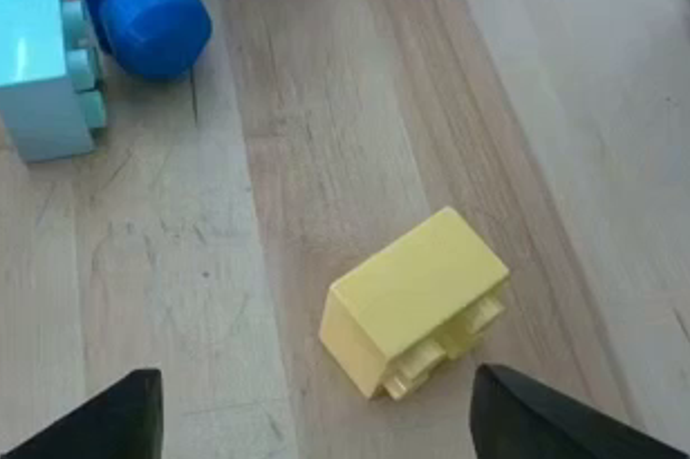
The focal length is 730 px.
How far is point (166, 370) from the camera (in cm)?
16.8
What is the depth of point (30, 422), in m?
0.163
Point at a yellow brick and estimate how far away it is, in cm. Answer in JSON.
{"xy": [415, 301], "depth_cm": 14.1}
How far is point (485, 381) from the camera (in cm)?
10.2
